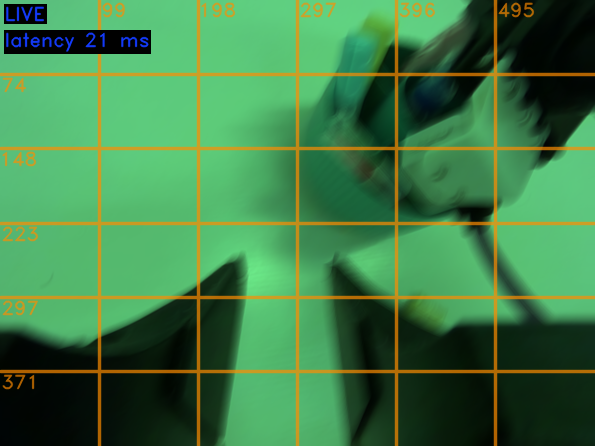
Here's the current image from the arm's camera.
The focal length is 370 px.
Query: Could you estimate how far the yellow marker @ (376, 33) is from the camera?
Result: Estimated at 25.1 centimetres.
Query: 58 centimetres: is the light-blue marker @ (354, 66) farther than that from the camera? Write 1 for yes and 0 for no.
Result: 0
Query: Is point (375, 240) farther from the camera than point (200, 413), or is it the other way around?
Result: Point (375, 240) is the farther one.
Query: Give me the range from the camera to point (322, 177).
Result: I'd say 28.6 centimetres.
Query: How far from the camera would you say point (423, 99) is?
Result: Depth: 24.3 centimetres.
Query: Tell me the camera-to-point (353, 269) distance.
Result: Maybe 33.3 centimetres.
